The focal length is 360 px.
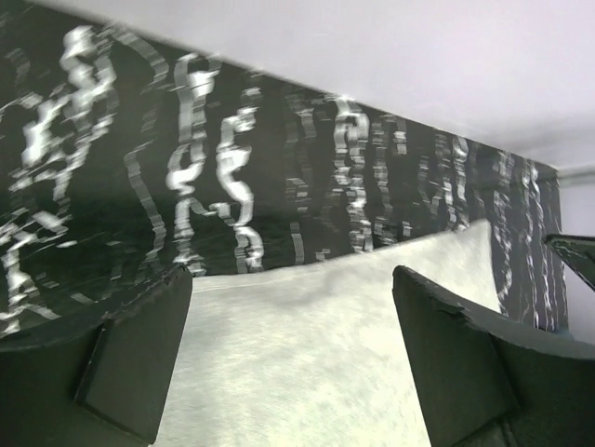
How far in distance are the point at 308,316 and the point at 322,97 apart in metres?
0.205

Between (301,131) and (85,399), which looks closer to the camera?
(85,399)

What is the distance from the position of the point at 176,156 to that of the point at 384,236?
0.231 m

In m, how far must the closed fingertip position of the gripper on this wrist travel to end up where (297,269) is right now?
0.170

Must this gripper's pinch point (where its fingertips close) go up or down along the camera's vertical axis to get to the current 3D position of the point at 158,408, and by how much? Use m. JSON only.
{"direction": "down", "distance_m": 0.038}

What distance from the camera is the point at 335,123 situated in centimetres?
35.6

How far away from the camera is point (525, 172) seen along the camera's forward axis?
62.9 centimetres

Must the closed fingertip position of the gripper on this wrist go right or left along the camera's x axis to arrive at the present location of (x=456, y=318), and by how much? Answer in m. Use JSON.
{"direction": "right", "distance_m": 0.042}

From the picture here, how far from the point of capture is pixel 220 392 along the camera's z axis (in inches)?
10.59

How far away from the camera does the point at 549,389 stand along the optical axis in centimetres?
5.9

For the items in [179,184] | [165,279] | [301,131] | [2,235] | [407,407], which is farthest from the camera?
[407,407]

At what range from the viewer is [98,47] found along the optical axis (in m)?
0.232

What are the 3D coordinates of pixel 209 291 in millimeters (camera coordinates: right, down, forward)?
(-66, 48, 268)

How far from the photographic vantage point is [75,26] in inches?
8.86

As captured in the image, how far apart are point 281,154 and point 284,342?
0.160 metres

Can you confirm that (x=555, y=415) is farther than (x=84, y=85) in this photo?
No

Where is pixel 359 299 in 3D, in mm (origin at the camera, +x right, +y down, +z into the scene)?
(60, 72, 362)

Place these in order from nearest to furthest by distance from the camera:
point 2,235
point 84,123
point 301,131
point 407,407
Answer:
point 2,235
point 84,123
point 301,131
point 407,407

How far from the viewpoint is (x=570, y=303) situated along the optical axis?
72.6 centimetres

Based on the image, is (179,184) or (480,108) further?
(480,108)

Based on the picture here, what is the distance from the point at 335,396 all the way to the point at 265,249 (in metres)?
0.156

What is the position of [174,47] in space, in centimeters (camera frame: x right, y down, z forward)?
(-9.1, -13.1, 26.3)

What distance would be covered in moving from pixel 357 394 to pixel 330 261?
5.31 inches

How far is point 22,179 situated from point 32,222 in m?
0.025

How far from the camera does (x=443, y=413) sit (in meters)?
0.100

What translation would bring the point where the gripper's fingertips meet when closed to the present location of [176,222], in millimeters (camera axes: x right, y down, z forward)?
(-85, -23, 108)

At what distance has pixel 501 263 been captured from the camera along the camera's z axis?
0.553 m
